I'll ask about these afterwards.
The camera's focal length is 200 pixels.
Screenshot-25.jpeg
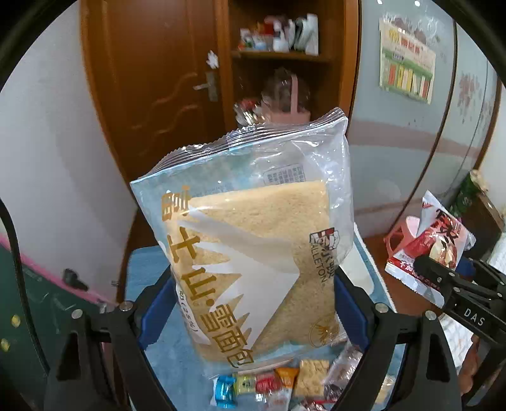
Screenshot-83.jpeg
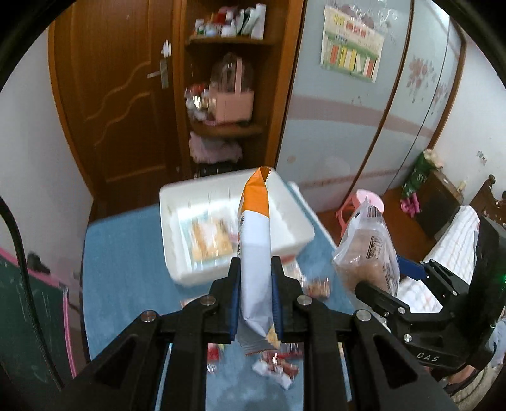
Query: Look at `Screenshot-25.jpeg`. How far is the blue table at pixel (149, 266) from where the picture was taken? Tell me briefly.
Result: 0.474 meters from the camera.
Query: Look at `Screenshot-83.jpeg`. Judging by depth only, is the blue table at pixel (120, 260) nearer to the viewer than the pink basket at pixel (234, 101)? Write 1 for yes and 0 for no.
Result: 1
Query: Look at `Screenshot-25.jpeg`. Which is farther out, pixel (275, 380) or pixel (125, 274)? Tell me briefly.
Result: Probably pixel (125, 274).
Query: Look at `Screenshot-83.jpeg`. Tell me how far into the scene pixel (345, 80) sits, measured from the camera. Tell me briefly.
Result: Approximately 0.656 meters.
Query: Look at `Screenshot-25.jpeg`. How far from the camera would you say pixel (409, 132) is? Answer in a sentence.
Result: Its depth is about 0.642 meters.
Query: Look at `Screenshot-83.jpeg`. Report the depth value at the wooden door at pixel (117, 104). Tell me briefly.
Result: Estimated at 0.871 meters.
